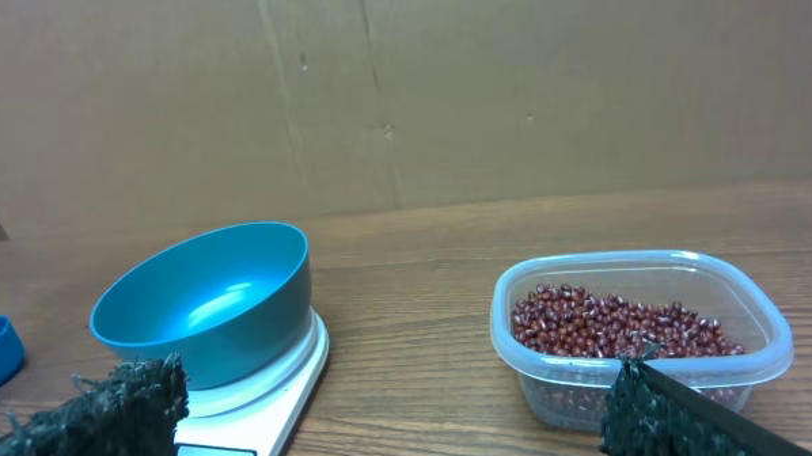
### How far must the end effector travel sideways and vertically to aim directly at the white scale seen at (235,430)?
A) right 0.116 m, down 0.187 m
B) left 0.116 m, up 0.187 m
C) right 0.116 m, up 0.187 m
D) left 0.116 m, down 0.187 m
D) left 0.116 m, down 0.187 m

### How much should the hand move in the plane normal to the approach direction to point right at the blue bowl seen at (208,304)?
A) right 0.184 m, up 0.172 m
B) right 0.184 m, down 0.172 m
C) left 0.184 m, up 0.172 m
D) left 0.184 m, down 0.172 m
D) left 0.184 m, down 0.172 m

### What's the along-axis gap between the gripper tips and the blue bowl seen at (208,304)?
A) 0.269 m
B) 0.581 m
A) 0.269 m

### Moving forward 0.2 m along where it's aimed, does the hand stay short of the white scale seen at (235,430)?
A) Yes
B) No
B) No

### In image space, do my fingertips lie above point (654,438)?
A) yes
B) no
A) yes

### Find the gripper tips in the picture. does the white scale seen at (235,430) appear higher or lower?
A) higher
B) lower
B) lower

